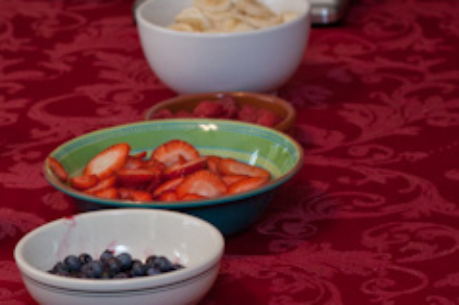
distance camera to the white ceramic bowl at <118, 240> (metres)	1.54
distance camera to the teal oval dish at <206, 144> (metres)	1.68
distance camera to point <133, 225> (metres)	1.54
distance camera to point <371, 37> (metres)	2.01
distance camera to point <279, 52> (metres)	1.80
distance camera to point <100, 158> (metres)	1.64
